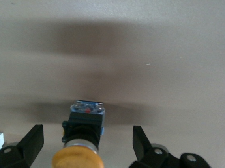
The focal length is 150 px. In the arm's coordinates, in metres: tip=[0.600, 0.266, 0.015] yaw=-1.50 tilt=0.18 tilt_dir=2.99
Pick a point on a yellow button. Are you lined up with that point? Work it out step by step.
Yellow button: pixel (82, 136)
Going straight down, the gripper lands at: (91, 118)
Gap right in the image: about -0.001 m
Gap up in the image: about 0.022 m (measured in the arm's xy plane; from this camera angle, the point appears below the landing spot)
Image right, in the arm's axes = (cos(yaw), sin(yaw)) = (cos(-1.50), sin(-1.50)) = (0.071, -0.997)
Image up, in the arm's axes = (-sin(yaw), cos(yaw)) = (0.997, 0.071)
Move = gap right * image right + gap up * image up = -0.001 * (0.071, -0.997) + 0.022 * (0.997, 0.071) = (0.022, 0.003) m
Target = tip + move = (0.600, 0.266) + (0.022, 0.003) = (0.622, 0.269) m
Distance to move = sqrt(0.022^2 + 0.003^2) = 0.022 m
Lined up (within 0.02 m)? 0.022 >= 0.02, so no
